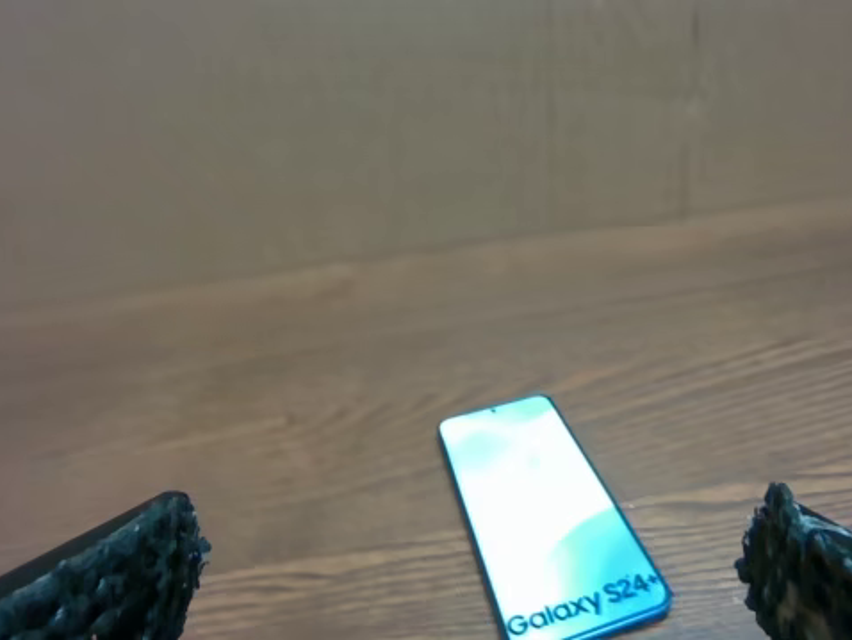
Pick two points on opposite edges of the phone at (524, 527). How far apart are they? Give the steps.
Actual span ≈ 7.3 cm
Edges: (475, 544), (613, 499)
Span in pixels = √((613 − 475)² + (544 − 499)²) = 145 px
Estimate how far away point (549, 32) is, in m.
0.526
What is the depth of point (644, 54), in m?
0.547
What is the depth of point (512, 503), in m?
0.301
